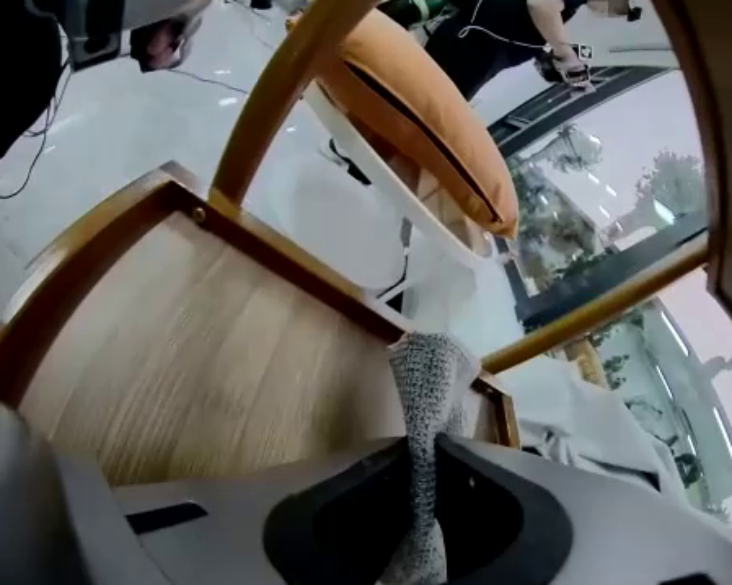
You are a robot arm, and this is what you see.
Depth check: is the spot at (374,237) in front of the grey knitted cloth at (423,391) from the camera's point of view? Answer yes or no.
No
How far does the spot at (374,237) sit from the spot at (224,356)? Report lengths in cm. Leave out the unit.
64.4
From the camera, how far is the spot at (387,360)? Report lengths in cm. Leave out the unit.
14.8
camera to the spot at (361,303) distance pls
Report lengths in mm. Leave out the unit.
139
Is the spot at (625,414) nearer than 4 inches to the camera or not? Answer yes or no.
No
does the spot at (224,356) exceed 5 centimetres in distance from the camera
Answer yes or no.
Yes
